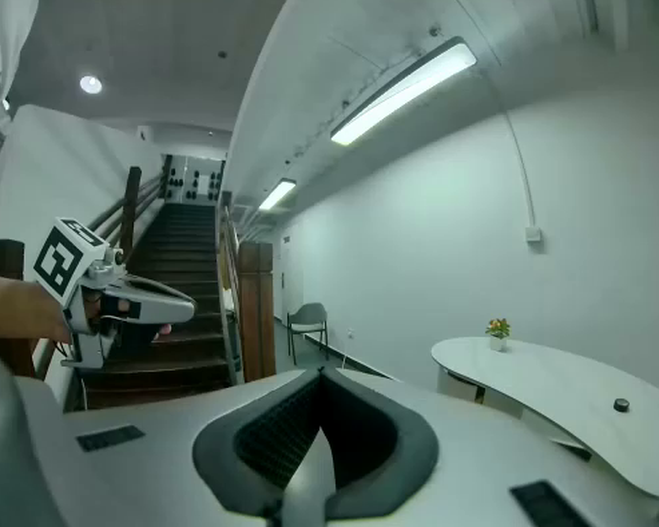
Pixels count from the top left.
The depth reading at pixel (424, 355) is 1.31m.
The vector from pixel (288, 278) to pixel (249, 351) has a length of 2.34m.
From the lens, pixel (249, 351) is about 0.81m away.
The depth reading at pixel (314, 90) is 1.19m.
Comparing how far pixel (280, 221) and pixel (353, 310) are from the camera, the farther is pixel (280, 221).
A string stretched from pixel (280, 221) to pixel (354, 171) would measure 1.88m.
